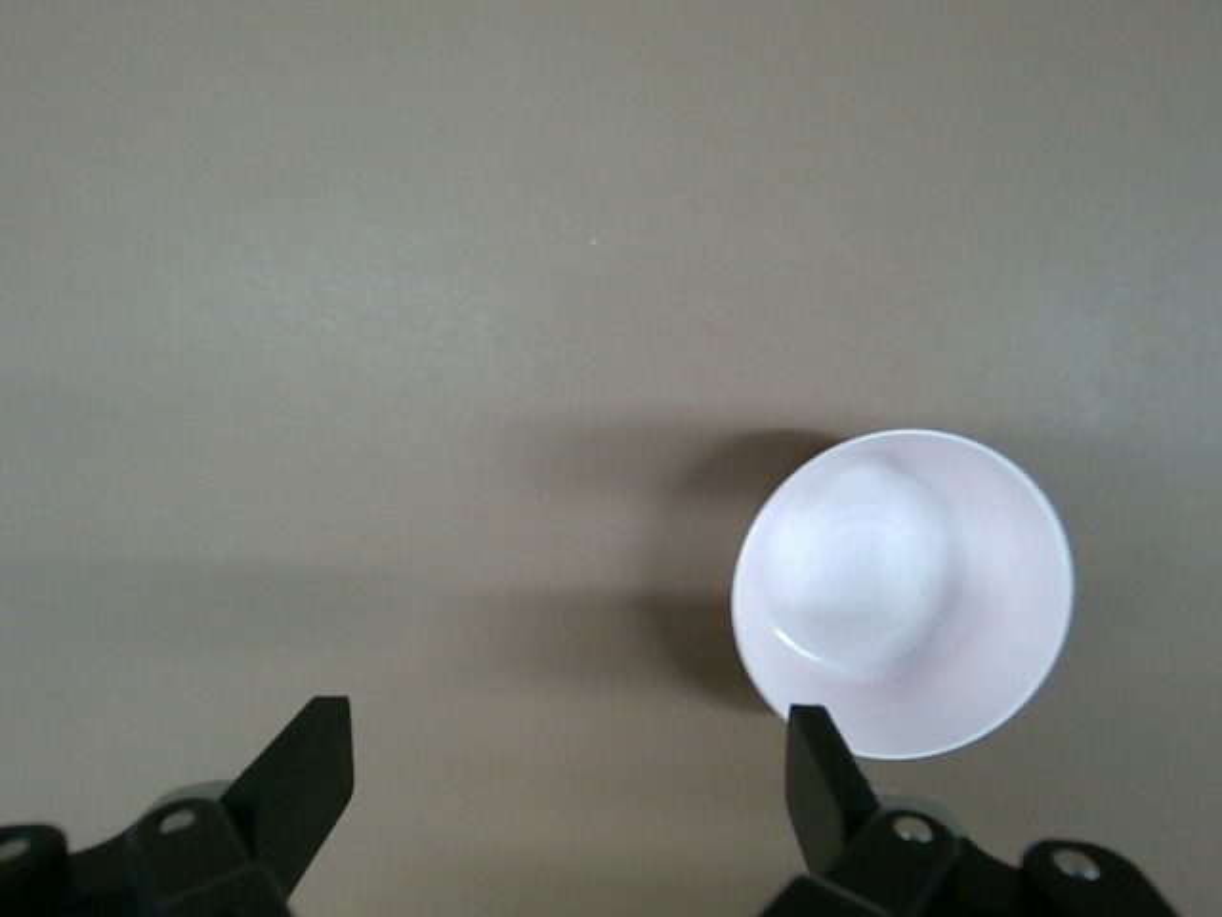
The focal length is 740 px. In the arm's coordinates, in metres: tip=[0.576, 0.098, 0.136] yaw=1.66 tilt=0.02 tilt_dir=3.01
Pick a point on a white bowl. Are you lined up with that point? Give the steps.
White bowl: at (902, 602)
Going straight down, the gripper lands at: (591, 594)
Error right in the image: about 0.129 m
Error up in the image: about -0.007 m
Image right, in the arm's axes = (cos(yaw), sin(yaw)) = (cos(1.66), sin(1.66)) = (-0.089, 0.996)
Image up, in the arm's axes = (-sin(yaw), cos(yaw)) = (-0.996, -0.089)
Move = error right * image right + error up * image up = 0.129 * (-0.089, 0.996) + (-0.007) * (-0.996, -0.089) = (-0.005, 0.129) m
Target = tip + move = (0.576, 0.098) + (-0.005, 0.129) = (0.571, 0.227) m
Distance to move = sqrt((-0.005)^2 + 0.129^2) = 0.129 m
Lined up (within 0.02 m)? 0.129 >= 0.02, so no
